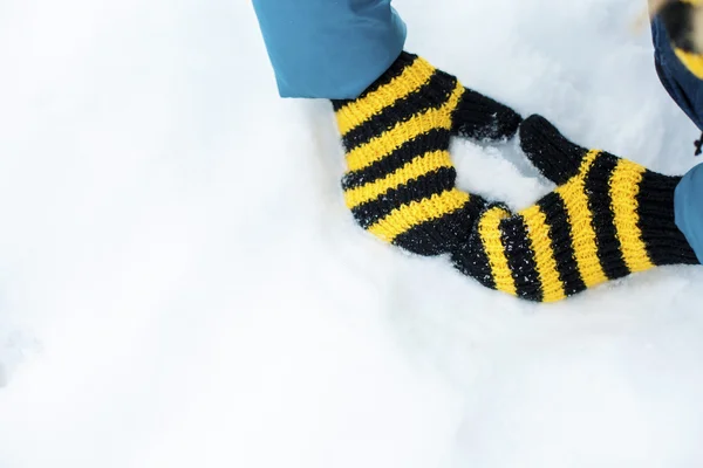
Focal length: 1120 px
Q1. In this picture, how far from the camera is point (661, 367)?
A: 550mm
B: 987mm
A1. B

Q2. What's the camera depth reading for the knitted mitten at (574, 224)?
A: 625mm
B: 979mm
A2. B

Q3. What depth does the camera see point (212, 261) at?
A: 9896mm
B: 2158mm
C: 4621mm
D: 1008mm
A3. D

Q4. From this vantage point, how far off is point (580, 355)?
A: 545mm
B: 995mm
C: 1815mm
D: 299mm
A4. B

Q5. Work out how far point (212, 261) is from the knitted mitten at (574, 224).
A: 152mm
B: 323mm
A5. B

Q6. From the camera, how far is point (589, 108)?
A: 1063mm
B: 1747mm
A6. A

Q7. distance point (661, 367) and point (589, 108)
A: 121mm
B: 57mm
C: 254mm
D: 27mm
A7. C

